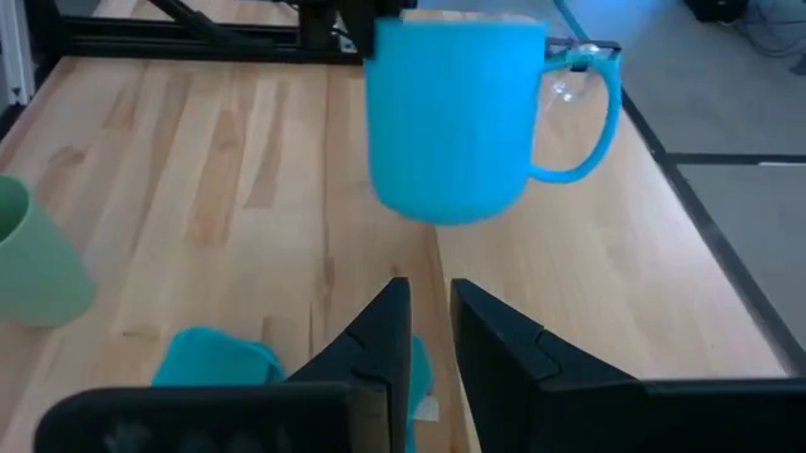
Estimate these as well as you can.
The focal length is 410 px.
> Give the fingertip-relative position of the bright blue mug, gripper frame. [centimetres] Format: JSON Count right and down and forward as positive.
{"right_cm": 1.0, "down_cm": -5.6, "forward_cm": 7.3}
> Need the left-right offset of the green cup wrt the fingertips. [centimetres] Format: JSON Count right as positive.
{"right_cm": -29.0}
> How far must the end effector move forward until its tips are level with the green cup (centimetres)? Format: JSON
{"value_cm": 18.7}
